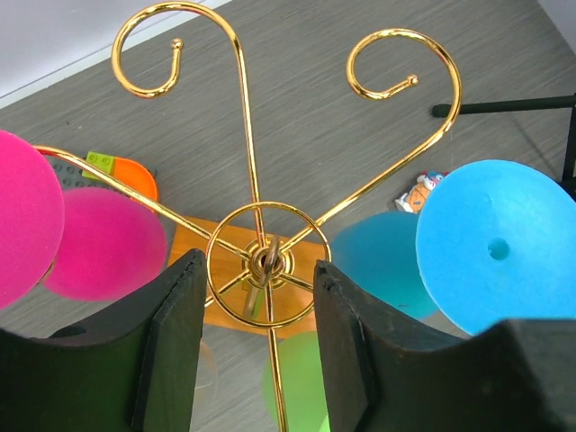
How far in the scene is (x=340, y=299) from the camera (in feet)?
0.32

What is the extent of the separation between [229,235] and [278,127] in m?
0.16

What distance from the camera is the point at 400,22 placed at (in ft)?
1.88

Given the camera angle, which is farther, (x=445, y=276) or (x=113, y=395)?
(x=445, y=276)

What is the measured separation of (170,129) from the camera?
19.95 inches

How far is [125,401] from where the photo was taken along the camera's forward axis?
0.06 meters

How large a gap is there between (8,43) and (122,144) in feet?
0.55

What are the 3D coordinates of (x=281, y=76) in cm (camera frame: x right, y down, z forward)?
(-1.0, -19.2, 53.7)

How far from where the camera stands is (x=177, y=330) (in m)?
0.09

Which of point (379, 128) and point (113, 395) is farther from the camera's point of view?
point (379, 128)

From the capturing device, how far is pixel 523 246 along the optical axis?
0.16 meters

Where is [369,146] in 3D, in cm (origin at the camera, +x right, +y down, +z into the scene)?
(11.0, -9.5, 53.4)

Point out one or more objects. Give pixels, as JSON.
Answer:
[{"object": "wine glass rack", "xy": [264, 259]}]

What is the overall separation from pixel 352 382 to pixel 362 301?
2.2 cm

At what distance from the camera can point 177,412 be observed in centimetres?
9.5

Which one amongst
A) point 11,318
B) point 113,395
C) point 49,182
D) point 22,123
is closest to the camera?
point 113,395

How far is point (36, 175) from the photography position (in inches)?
5.90

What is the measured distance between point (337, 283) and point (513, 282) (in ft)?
0.31
